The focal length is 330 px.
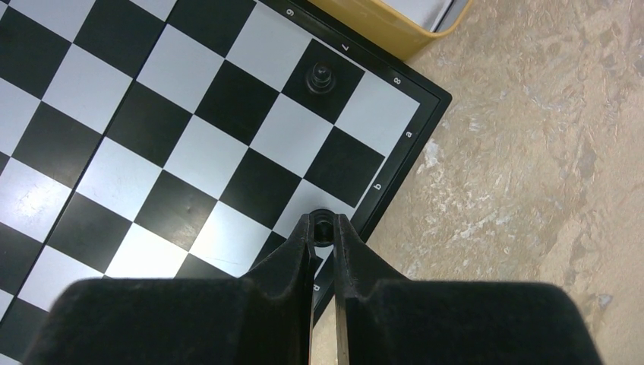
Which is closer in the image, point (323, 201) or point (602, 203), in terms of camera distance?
point (323, 201)

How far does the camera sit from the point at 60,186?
0.531 feet

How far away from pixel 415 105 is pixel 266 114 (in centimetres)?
7.7

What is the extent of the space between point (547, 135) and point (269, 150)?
0.164 meters

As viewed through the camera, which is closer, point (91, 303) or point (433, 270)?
point (91, 303)

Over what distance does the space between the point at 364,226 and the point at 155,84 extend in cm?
12.7

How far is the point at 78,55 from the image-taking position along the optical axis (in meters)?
0.157

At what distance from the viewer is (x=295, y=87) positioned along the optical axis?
0.166 metres

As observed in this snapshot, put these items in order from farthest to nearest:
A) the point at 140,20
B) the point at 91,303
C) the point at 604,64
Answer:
the point at 604,64 > the point at 140,20 > the point at 91,303

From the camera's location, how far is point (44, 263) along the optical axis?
0.165 metres

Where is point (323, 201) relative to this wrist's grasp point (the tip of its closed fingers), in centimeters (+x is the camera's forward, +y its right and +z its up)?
(2.3, -0.1, 0.8)

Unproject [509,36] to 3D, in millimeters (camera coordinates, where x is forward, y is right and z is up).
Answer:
(187, 104, 87)

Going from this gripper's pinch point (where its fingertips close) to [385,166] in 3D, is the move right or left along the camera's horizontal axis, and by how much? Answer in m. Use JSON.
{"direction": "right", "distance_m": 0.032}

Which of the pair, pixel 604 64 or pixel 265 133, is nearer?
pixel 265 133

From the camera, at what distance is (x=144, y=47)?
158mm

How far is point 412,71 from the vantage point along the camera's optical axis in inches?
6.67

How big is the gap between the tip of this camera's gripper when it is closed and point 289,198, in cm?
3.0

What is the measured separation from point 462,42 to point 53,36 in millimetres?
209

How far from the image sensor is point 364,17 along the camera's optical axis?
14.7cm

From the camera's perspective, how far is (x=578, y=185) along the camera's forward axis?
0.654ft

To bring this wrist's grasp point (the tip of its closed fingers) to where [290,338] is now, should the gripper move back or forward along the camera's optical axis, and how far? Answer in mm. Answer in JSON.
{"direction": "back", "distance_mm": 93}

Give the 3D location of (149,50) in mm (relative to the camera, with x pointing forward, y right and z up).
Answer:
(159, -87, 67)

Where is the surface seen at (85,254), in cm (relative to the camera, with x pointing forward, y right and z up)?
(16.6, -12.4, -3.4)

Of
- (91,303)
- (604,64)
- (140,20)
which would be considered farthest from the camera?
(604,64)

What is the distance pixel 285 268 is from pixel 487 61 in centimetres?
17.2

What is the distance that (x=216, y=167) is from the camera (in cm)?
16.7

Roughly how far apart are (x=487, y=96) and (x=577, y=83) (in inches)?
2.22
